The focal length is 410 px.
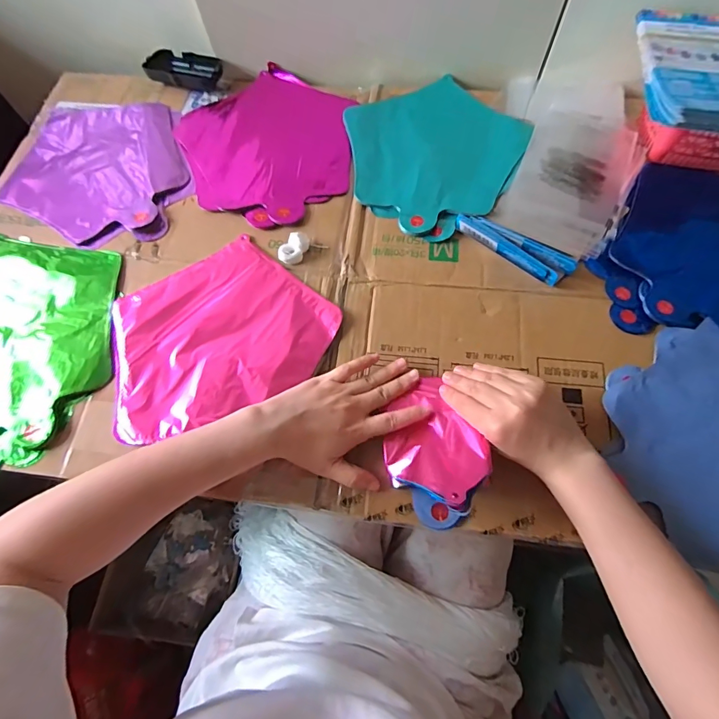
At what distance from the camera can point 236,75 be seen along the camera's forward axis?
0.606 meters

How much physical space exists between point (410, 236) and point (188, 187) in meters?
0.292

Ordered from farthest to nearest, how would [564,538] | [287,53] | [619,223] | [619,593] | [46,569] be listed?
[287,53] > [619,223] > [564,538] > [619,593] > [46,569]

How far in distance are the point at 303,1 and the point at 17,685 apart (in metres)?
0.738

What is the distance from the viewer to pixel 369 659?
1.427 ft

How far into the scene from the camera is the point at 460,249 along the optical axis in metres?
0.472

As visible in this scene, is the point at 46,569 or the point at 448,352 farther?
the point at 448,352

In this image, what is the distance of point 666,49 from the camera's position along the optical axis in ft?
1.516

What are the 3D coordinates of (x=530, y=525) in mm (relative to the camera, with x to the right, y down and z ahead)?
(153, 148, 369)

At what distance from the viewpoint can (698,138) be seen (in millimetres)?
477

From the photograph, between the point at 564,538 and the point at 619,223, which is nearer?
the point at 564,538

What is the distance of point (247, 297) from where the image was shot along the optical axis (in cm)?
45.5

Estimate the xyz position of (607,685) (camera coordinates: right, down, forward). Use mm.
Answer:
(408, 536, 679)

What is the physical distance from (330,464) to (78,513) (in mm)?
190

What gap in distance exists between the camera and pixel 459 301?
44.7 centimetres

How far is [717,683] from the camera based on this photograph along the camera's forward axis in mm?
259

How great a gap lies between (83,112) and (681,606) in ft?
2.845

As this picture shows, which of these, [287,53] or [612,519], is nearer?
[612,519]

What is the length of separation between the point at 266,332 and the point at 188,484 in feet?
0.560

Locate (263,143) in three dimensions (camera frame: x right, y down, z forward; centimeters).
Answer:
(-12.8, -28.9, 55.2)

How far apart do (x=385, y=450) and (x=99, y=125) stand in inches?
23.65

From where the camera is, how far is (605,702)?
0.669m

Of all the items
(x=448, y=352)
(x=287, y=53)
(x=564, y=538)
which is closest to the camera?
(x=564, y=538)
